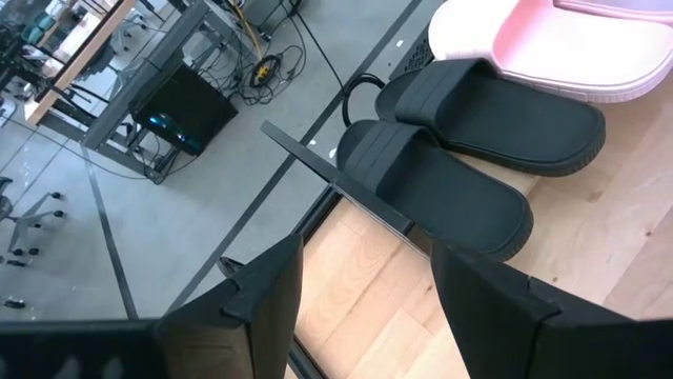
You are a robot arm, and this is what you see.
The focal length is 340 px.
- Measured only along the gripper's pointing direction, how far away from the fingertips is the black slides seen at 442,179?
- 22.6 cm.
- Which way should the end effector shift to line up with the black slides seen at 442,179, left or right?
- Right.
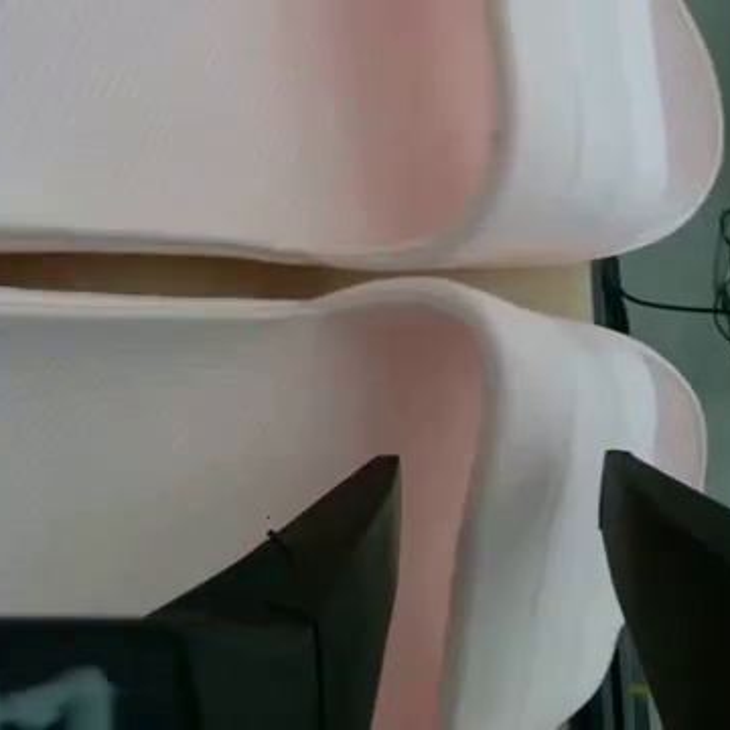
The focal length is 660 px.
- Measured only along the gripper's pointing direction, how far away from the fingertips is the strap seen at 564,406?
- 1.0 cm.
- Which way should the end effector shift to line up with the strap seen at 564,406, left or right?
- Right.
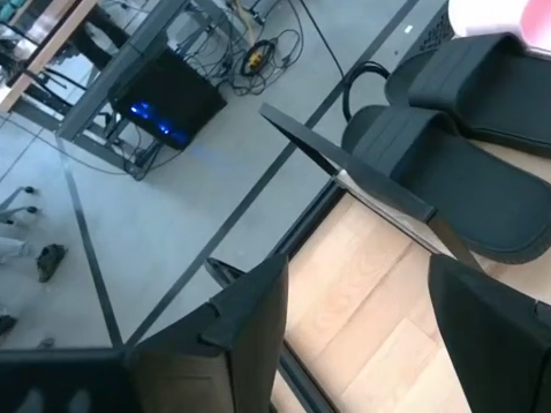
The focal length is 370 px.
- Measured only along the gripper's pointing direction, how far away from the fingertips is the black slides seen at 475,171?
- 21.9 cm.
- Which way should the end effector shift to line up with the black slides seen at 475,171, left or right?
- Right.
